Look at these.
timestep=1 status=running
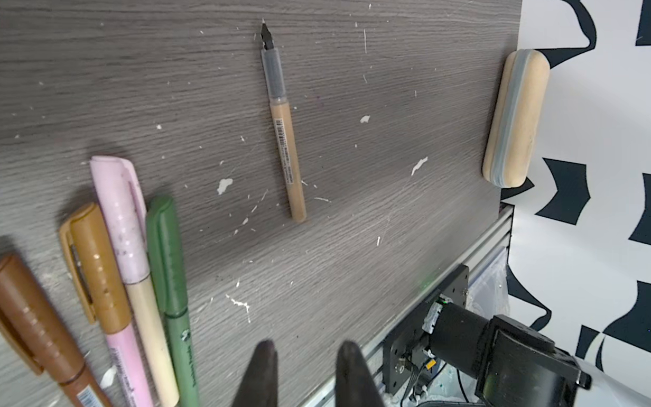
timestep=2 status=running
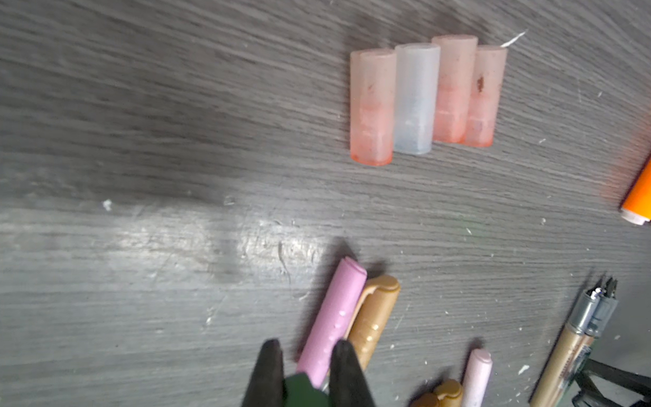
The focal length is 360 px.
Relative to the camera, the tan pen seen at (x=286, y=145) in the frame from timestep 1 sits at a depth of 21.9 cm.
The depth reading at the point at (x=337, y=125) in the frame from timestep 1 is 26.6 cm.
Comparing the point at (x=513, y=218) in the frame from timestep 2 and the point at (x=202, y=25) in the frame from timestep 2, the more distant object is the point at (x=513, y=218) in the frame from timestep 2.
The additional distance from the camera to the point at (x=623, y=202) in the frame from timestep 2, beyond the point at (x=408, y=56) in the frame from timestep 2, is 13.8 cm.
